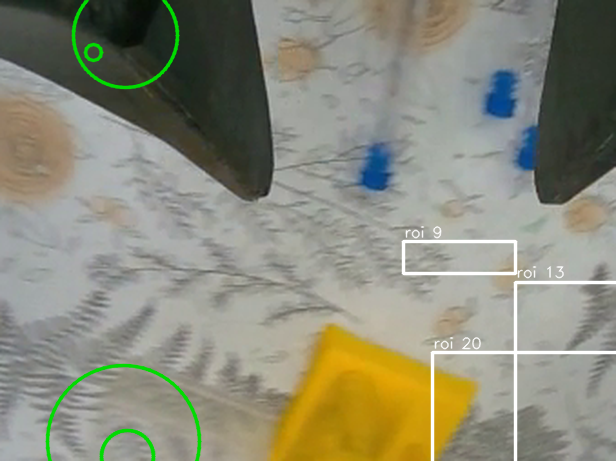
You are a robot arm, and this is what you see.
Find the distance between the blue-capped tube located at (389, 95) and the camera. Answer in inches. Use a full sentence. Seen from the camera, the blue-capped tube located at (389, 95) lies at a depth of 12.5 inches.
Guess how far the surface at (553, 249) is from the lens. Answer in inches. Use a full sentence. Measured from the camera, the surface at (553, 249) is 13.3 inches away.
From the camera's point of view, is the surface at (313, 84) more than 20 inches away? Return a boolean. false
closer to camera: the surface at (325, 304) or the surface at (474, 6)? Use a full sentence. In this photo, of the surface at (325, 304) and the surface at (474, 6), the one closer to the camera is the surface at (474, 6).
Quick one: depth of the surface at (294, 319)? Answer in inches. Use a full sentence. The range from the camera to the surface at (294, 319) is 14.2 inches.
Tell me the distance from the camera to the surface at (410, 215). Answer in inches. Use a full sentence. The surface at (410, 215) lies at roughly 13.3 inches from the camera.
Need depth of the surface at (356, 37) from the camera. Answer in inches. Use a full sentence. The distance between the lens and the surface at (356, 37) is 12.3 inches.
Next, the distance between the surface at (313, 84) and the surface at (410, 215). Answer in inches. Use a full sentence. The segment joining the surface at (313, 84) and the surface at (410, 215) has a length of 2.7 inches.
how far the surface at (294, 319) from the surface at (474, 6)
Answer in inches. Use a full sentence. The direct distance between the surface at (294, 319) and the surface at (474, 6) works out to 6.2 inches.
